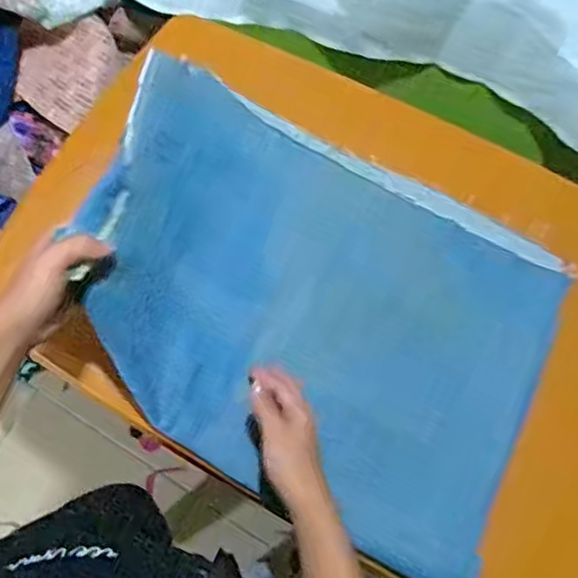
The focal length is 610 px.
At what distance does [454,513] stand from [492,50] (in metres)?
0.584

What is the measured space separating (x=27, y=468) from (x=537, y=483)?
100.9 centimetres

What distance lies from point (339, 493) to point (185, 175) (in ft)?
1.142

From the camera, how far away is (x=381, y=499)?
2.026 feet

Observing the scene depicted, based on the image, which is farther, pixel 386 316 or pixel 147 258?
pixel 386 316

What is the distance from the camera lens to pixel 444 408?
0.646 metres

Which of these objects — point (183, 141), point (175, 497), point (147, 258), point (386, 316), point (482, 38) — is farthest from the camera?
point (175, 497)

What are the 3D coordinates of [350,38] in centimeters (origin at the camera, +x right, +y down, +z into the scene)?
(8.1, -36.0, 89.6)

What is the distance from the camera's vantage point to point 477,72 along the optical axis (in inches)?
34.93

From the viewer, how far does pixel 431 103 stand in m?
0.982

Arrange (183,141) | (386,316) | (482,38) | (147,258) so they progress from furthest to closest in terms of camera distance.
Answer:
(482,38) > (386,316) > (183,141) > (147,258)

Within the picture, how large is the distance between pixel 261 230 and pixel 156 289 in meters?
0.153

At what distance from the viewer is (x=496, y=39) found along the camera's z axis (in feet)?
2.759

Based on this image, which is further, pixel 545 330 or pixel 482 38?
pixel 482 38

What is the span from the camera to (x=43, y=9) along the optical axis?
0.815m

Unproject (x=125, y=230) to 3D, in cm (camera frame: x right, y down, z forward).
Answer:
(-15.4, -5.5, 55.3)

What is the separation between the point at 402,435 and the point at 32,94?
68.7 cm

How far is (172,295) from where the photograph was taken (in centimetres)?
58.5

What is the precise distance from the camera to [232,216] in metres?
0.655

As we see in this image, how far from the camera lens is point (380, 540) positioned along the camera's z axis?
1.985 ft

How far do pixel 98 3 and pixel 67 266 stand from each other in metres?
0.647

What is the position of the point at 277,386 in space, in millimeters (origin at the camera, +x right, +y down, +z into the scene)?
(-15, 88, 569)

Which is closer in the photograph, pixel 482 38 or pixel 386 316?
pixel 386 316
